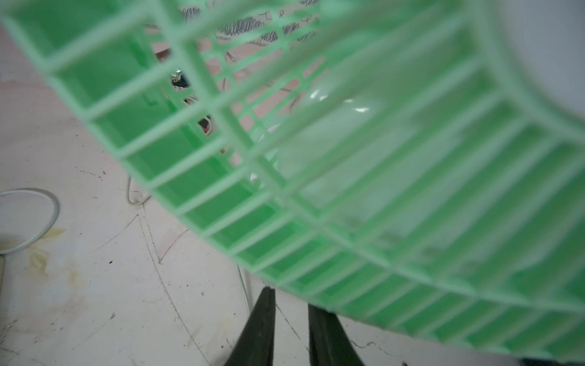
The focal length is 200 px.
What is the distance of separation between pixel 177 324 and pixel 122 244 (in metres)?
0.10

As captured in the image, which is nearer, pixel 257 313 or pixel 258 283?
pixel 257 313

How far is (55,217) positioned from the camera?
0.698 feet

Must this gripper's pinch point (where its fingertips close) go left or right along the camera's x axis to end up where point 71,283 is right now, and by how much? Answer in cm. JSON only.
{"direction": "left", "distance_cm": 20.2}

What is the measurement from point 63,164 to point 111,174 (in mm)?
58

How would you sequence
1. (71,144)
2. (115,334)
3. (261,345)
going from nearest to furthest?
(261,345)
(115,334)
(71,144)

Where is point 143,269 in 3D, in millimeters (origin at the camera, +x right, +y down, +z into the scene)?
(-141, 82, 199)

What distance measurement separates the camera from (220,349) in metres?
0.18

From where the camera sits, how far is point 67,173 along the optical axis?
23.5 centimetres

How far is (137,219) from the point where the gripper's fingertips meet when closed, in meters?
0.20

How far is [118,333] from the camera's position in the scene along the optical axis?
17.6cm

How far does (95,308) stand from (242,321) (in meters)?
0.13

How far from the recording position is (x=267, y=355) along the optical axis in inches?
2.39

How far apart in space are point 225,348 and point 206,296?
4.4 centimetres

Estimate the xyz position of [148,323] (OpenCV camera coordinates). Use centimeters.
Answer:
(-12.4, 11.9, 18.1)

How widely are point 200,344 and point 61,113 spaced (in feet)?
1.06

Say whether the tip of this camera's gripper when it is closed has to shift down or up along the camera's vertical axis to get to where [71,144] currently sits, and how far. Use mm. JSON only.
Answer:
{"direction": "up", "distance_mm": 90}

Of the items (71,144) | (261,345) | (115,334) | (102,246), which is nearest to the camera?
(261,345)

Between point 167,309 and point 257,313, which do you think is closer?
point 257,313

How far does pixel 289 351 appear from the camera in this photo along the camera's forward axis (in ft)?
0.59

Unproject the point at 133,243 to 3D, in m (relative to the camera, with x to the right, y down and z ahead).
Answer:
(-0.159, 0.061, 0.208)

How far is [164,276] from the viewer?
19.8 cm

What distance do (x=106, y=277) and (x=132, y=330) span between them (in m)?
0.05

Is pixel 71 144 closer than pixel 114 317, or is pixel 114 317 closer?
pixel 114 317

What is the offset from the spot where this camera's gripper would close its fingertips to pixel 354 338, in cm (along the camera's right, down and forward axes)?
(5.9, 8.6, 9.3)

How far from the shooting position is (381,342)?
188 mm

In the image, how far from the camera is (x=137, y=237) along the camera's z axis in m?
0.21
